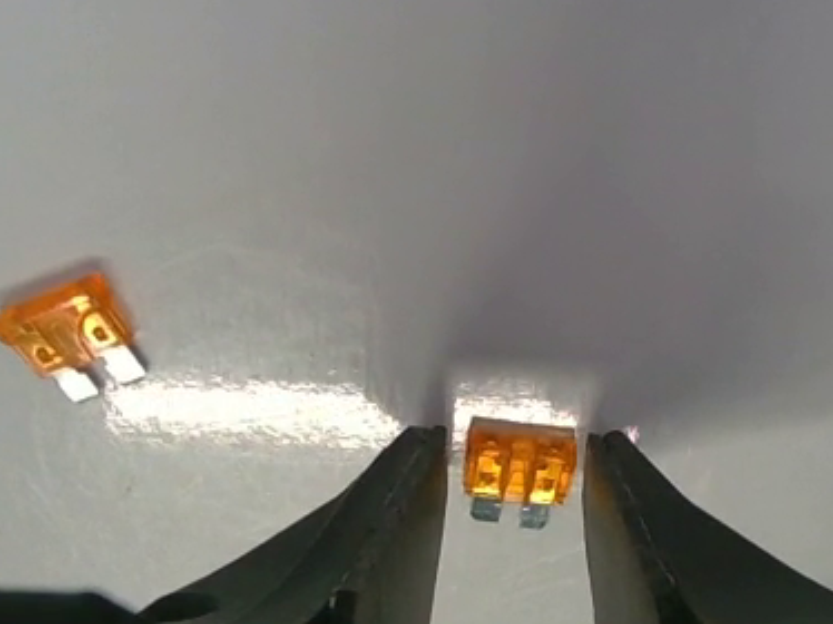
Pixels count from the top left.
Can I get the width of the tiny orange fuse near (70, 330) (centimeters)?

about 1.8 cm

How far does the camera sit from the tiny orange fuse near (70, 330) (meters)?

about 0.137 m

